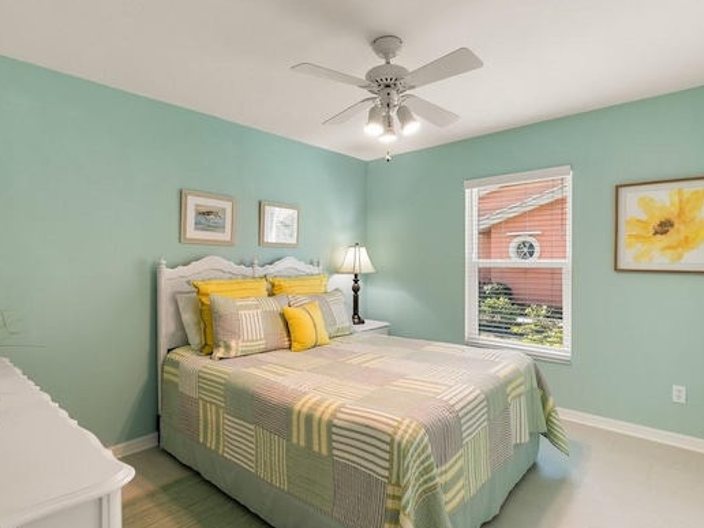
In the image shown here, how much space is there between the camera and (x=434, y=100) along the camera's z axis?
2.87 m

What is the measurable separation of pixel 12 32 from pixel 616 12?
301 cm

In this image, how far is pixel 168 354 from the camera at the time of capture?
2.83m

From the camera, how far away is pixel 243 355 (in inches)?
103

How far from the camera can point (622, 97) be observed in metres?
2.81

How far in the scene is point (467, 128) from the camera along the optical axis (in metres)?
3.51

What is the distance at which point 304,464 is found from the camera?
1.76m

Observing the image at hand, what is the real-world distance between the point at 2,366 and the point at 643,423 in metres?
4.01

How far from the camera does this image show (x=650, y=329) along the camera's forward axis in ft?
9.34

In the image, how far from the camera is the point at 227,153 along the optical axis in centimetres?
334

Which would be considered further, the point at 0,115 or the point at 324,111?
the point at 324,111

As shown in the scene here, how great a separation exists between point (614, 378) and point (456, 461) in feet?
6.64

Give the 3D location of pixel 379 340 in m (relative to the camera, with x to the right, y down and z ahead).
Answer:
(0.22, 0.59, 3.10)

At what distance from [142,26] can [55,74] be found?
0.90 m

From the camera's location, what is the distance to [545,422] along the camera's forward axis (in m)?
2.45

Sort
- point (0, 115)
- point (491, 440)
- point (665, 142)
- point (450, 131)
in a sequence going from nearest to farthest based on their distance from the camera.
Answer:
point (491, 440) → point (0, 115) → point (665, 142) → point (450, 131)

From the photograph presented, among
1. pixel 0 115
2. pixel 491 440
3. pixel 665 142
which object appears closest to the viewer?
pixel 491 440

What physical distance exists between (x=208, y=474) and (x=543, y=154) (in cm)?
339

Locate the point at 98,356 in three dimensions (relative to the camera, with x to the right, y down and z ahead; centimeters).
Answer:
(-166, 61, 268)

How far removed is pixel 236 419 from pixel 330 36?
206cm

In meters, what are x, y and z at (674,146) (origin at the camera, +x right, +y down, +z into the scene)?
(2.26, -0.82, 2.73)

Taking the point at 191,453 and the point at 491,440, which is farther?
the point at 191,453

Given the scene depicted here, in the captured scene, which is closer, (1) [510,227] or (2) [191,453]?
(2) [191,453]
